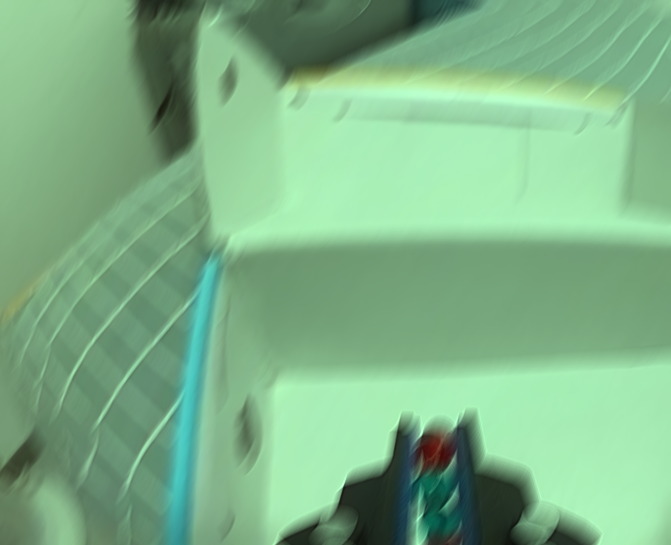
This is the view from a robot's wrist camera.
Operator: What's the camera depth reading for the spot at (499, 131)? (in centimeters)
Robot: 41.3 centimeters
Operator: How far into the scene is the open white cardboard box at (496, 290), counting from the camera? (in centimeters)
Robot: 23.8 centimeters
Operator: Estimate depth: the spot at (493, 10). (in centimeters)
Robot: 81.1 centimeters
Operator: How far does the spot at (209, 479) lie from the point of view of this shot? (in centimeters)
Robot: 16.7 centimeters
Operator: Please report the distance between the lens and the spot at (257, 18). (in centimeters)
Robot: 58.7 centimeters
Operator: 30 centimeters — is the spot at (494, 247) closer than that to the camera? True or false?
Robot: true
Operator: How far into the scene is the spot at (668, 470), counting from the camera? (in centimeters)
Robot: 22.7 centimeters
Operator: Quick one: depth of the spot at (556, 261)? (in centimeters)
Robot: 21.9 centimeters
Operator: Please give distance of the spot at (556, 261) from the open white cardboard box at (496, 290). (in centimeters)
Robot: 3.6 centimeters
